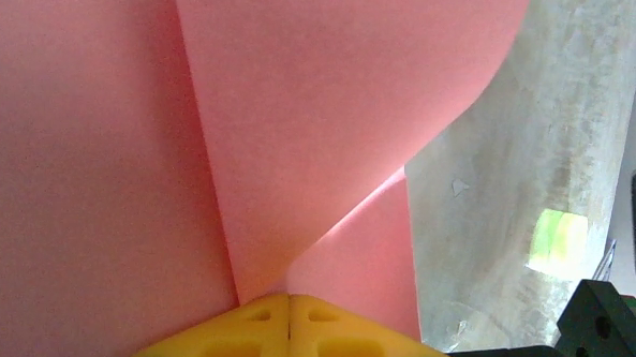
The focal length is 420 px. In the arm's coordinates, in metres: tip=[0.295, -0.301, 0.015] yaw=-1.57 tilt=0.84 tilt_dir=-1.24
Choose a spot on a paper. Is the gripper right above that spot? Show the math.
Paper: pixel (346, 24)
Where the gripper would land: (279, 311)
Gap right in the picture ≈ 0.007 m
Gap up in the picture ≈ 0.062 m
Picture right, in the arm's axes = (cos(yaw), sin(yaw)) = (cos(-1.57), sin(-1.57)) = (0.001, -1.000)
Picture up, in the arm's axes = (-sin(yaw), cos(yaw)) = (1.000, 0.001)
Move = gap right * picture right + gap up * picture up = 0.007 * (0.001, -1.000) + 0.062 * (1.000, 0.001) = (0.062, -0.007) m
Goal = tip + move = (0.295, -0.301) + (0.062, -0.007) = (0.357, -0.308) m
Distance to move = sqrt(0.062^2 + (-0.007)^2) = 0.062 m
Lined up (within 0.02 m)? 0.062 >= 0.02, so no
